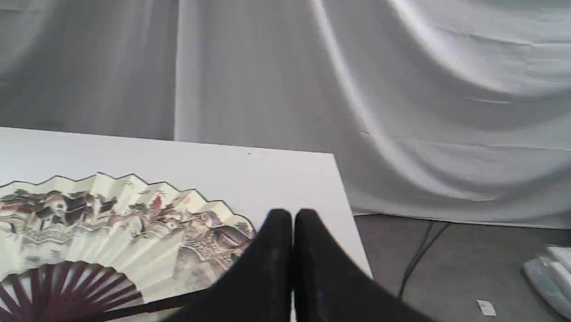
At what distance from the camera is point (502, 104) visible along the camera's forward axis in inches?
67.98

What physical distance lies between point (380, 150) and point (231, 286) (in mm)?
1736

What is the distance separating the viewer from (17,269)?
0.547m

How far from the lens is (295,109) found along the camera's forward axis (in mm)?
1630

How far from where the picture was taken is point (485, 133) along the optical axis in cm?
179.4

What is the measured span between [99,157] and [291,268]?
764mm

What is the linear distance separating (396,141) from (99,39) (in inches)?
48.06

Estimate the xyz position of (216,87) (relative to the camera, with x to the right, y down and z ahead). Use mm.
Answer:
(-258, -277, 1560)

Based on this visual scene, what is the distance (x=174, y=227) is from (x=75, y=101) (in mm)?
1191

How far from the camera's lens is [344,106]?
1648 mm

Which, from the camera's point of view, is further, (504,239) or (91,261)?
(504,239)

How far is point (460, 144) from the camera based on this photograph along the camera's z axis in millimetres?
1814

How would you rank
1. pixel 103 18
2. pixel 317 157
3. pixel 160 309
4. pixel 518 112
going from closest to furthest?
1. pixel 160 309
2. pixel 317 157
3. pixel 103 18
4. pixel 518 112

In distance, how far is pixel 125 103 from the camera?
1.594 metres

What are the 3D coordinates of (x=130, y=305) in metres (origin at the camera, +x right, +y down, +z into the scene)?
(-0.186, 0.173, 0.524)

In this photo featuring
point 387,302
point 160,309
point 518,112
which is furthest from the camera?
point 518,112

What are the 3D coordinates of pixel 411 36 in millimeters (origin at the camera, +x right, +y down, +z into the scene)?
(471, -464, 1543)

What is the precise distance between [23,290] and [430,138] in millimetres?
1587

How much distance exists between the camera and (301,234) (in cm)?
9.9

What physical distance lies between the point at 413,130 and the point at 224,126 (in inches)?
30.91

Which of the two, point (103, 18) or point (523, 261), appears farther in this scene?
point (523, 261)

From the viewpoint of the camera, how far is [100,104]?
1.603m

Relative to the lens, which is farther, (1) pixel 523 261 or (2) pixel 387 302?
(1) pixel 523 261
